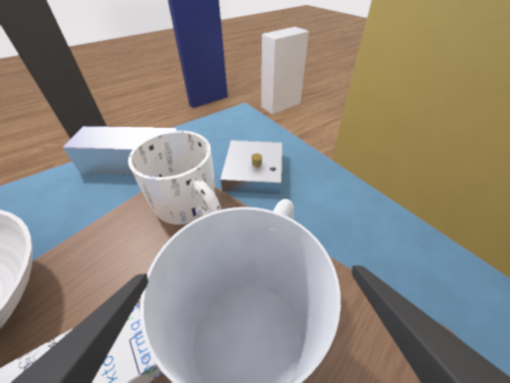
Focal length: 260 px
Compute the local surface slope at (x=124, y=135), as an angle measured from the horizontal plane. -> Around 0 deg
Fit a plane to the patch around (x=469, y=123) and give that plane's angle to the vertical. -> Around 0 deg
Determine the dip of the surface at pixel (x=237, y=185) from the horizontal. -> Around 88 deg
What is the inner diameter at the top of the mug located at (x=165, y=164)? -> Around 7.1 centimetres
